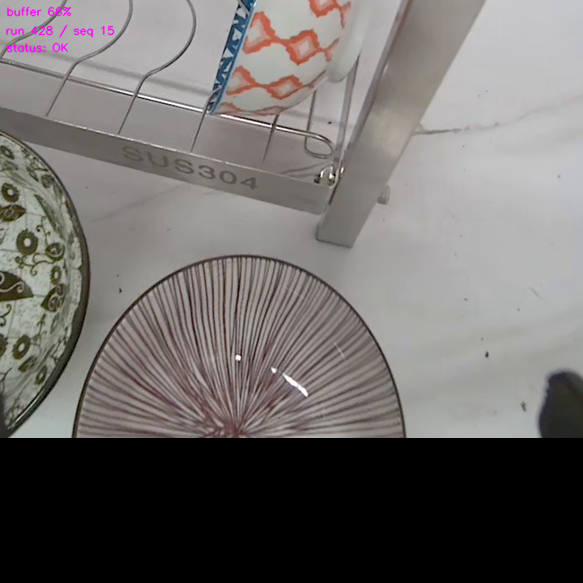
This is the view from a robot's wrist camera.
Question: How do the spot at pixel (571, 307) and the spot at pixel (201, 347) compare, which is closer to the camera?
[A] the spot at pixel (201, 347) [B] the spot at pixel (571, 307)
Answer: [A]

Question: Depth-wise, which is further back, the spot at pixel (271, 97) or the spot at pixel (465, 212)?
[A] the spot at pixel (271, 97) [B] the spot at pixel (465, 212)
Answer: [B]

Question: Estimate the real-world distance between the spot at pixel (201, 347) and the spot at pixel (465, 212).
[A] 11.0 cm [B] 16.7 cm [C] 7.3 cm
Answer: [B]

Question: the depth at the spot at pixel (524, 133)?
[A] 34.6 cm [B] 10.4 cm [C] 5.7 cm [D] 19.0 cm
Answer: [A]

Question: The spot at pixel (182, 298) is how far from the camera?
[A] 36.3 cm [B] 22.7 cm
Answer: [B]

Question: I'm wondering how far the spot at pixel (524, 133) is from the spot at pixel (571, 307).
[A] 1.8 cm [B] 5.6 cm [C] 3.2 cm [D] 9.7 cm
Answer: [D]

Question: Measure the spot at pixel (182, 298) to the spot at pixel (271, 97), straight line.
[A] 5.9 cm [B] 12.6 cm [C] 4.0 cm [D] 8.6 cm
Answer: [D]

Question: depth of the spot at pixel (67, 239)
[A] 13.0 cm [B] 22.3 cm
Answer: [B]

